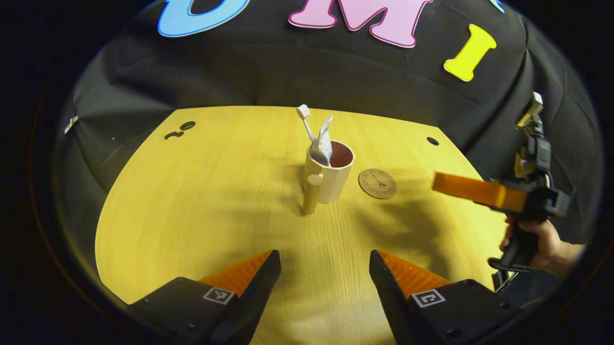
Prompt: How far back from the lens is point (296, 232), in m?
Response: It's about 0.278 meters away.

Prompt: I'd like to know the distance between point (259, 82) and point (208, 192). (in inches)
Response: ~15.2 inches

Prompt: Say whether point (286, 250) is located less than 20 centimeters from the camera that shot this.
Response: No

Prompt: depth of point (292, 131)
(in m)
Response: That's 0.481 meters.

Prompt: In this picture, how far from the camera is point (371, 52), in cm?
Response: I'd estimate 37.9 centimeters.

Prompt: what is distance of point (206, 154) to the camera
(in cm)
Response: It's roughly 37.9 centimeters from the lens.

